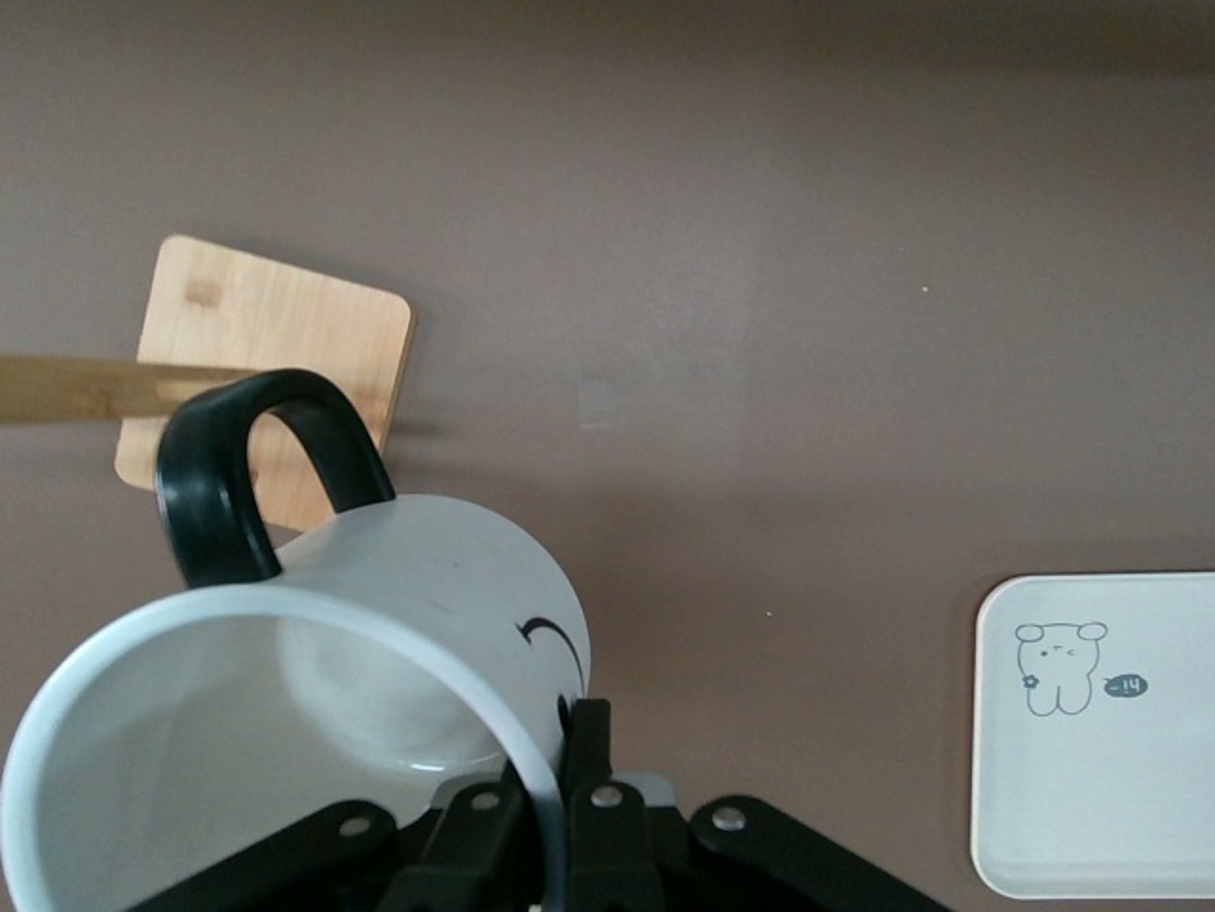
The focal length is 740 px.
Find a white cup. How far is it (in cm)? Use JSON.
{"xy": [411, 654], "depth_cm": 11.7}
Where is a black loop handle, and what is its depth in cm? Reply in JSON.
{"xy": [204, 485], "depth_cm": 11.8}
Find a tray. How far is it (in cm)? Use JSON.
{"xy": [1094, 673], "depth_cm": 47.8}
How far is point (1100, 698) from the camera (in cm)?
47.9
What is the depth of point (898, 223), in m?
0.46
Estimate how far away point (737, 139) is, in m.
0.45
